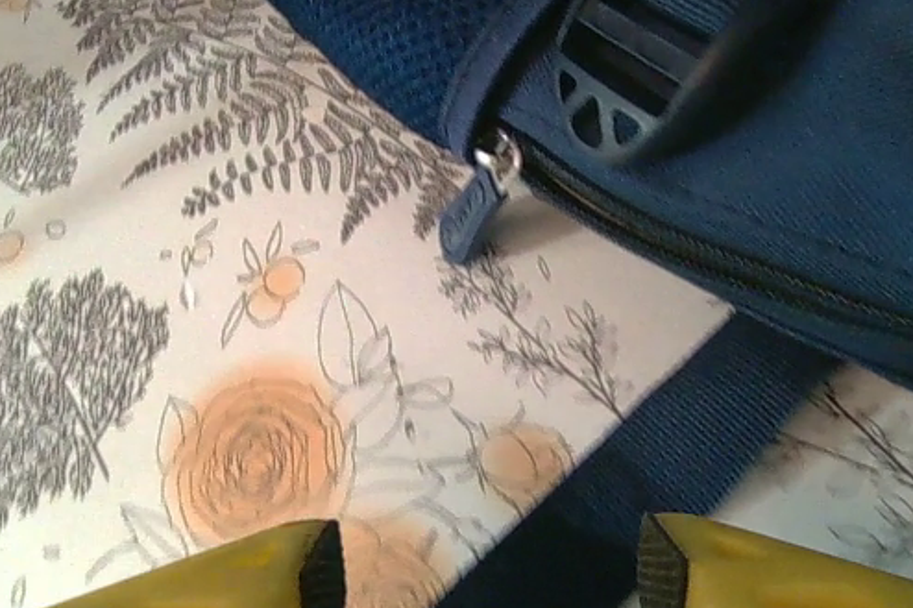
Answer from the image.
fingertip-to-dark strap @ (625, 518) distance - 0.049 m
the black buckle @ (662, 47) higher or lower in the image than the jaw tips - higher
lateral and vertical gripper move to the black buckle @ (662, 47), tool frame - 0.027 m to the right; 0.057 m up
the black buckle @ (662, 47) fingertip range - 0.078 m
